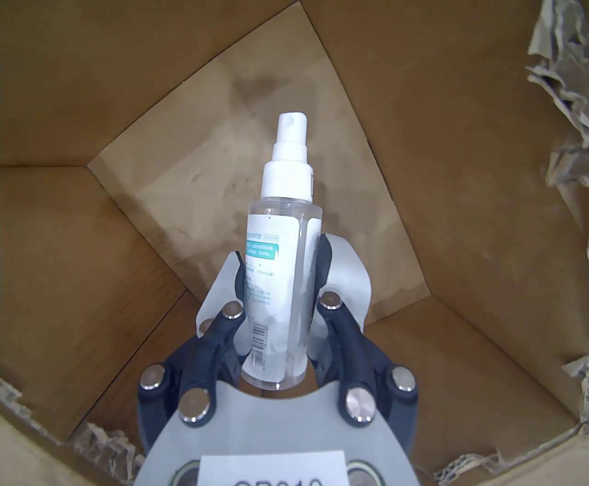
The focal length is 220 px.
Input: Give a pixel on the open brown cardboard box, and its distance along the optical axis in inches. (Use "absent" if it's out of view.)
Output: <437, 183>, 5 in
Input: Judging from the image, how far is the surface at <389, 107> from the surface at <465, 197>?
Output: Around 3 in, point to point.
